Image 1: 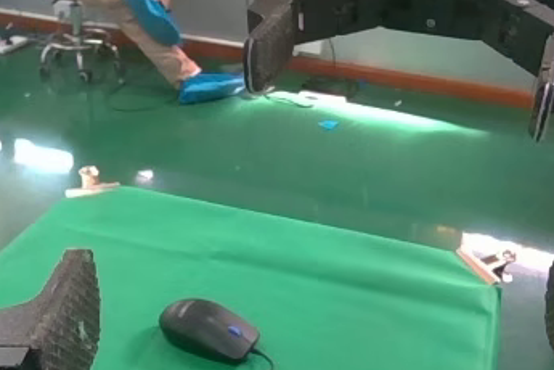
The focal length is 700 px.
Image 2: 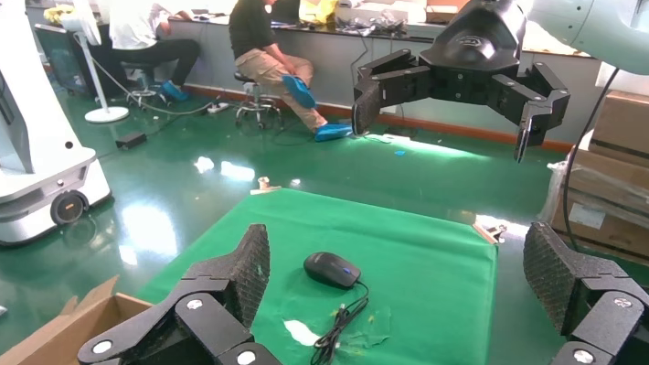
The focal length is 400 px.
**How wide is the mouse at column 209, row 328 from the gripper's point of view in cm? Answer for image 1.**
5.8

